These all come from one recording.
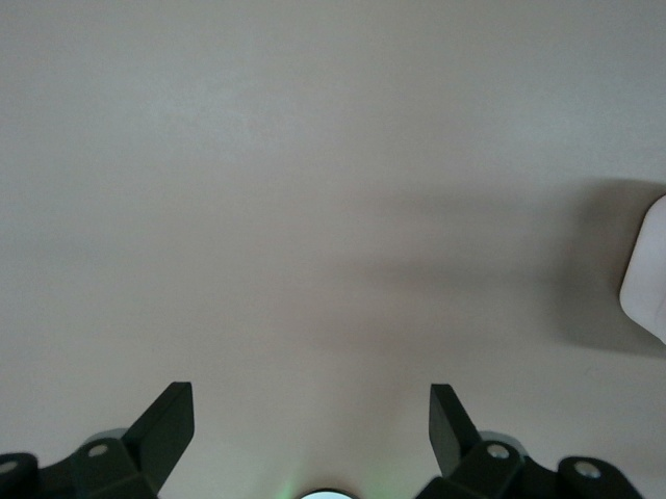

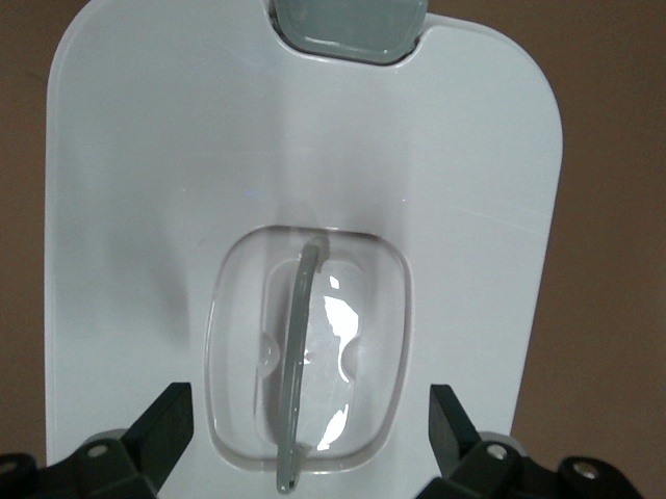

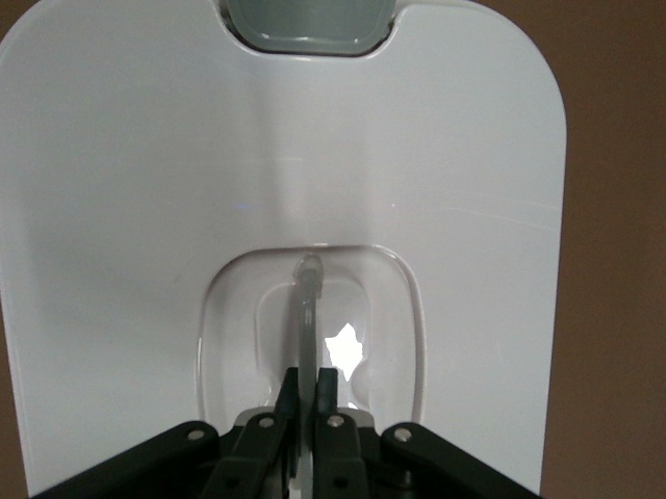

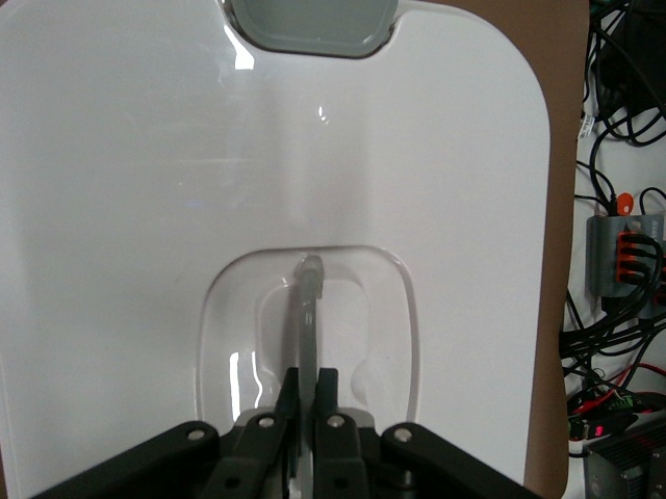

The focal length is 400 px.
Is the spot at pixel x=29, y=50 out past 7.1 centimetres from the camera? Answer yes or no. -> Yes
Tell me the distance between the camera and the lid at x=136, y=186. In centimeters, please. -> About 15.1 centimetres
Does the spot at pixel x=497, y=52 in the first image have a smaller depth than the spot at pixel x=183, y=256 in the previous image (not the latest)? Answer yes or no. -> No
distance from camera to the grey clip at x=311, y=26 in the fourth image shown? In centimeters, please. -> About 15.2 centimetres
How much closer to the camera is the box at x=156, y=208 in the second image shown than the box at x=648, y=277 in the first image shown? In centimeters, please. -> 36.3 centimetres
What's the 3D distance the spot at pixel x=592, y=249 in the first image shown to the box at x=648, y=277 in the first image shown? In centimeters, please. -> About 7.4 centimetres
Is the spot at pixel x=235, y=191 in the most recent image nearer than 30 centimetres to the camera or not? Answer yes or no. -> Yes
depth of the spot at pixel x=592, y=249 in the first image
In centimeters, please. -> About 58.1 centimetres
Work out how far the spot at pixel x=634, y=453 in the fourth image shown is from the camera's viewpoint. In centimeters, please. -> About 48.3 centimetres
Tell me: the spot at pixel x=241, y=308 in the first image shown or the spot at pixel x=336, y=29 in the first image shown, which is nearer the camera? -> The spot at pixel x=336, y=29 in the first image shown
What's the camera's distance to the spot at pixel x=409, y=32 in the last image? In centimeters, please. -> About 16.3 centimetres
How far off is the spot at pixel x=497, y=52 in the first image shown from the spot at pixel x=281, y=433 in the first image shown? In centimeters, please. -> About 65.4 centimetres
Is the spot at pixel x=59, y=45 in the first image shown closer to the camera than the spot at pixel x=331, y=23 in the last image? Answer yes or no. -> No
